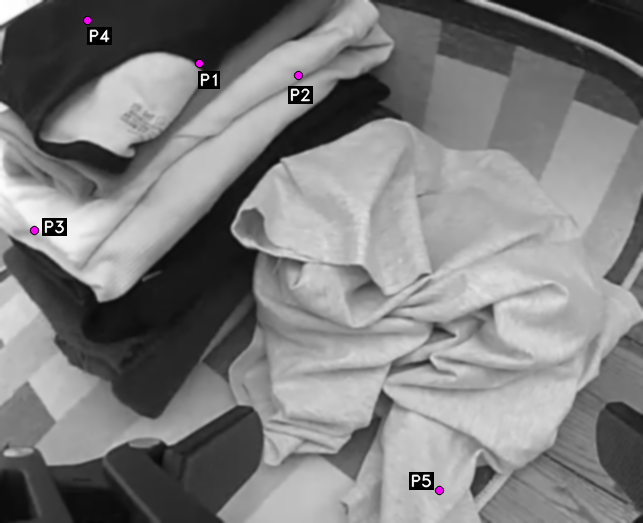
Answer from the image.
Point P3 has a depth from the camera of 38 cm.
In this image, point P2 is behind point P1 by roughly 6 cm.
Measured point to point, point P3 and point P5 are 34 cm apart.
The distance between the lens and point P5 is 36 cm.
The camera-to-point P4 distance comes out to 39 cm.
